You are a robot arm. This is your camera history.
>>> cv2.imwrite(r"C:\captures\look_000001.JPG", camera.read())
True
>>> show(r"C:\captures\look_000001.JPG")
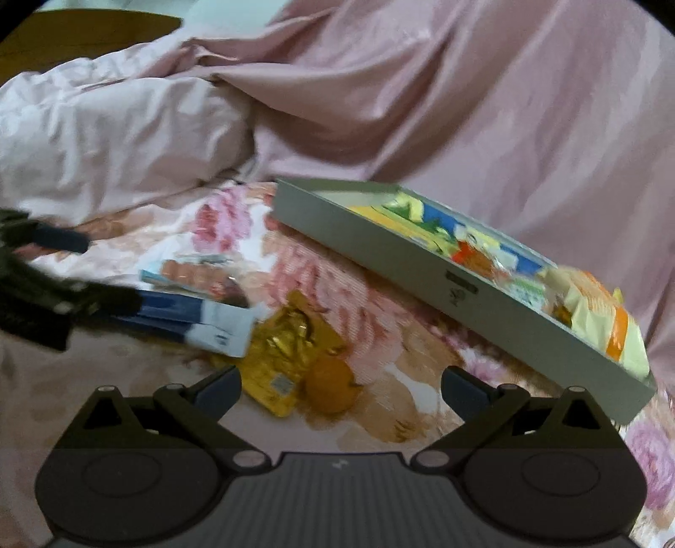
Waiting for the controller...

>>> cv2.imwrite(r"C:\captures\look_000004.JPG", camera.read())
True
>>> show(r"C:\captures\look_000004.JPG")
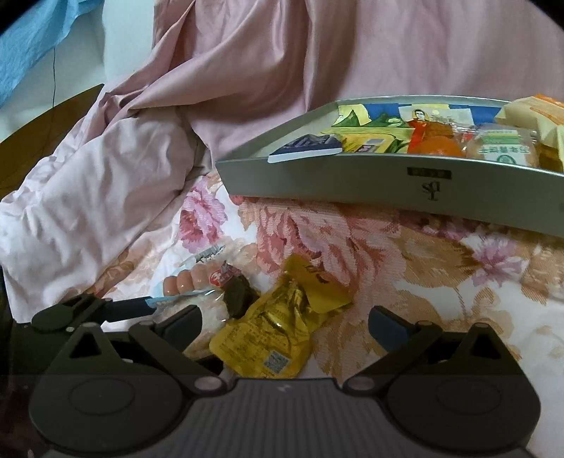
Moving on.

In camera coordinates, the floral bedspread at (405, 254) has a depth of 16 centimetres.
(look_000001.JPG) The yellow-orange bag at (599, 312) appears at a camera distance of 16 centimetres.
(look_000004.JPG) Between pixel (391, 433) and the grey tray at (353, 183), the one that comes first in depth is pixel (391, 433).
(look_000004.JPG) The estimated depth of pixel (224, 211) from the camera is 29 centimetres.
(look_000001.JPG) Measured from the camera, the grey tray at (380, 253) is 21 centimetres away.
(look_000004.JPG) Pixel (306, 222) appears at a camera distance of 21 centimetres.
